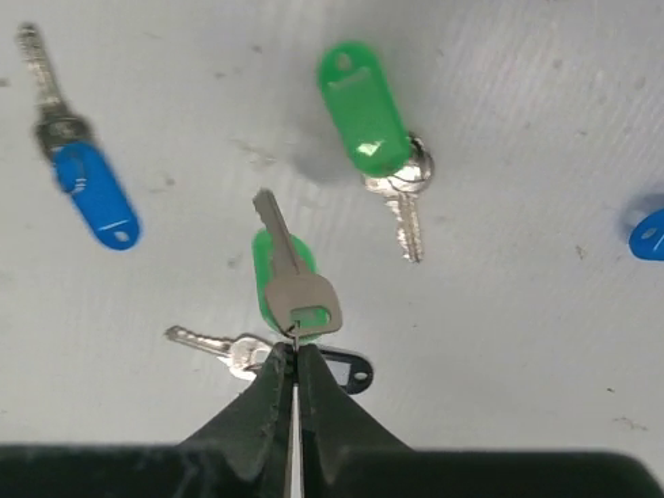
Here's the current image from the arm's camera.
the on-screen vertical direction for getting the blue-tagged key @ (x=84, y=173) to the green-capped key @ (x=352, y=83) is up
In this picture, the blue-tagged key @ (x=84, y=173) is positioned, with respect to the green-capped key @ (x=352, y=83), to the left.
